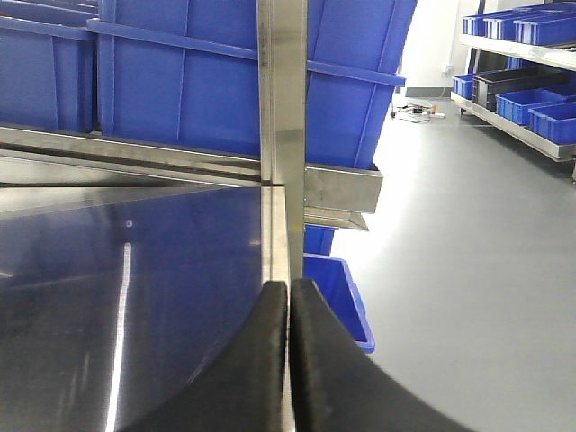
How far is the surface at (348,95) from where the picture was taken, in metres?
0.70
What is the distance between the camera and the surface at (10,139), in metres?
0.66
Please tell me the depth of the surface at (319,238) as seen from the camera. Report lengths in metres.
1.40
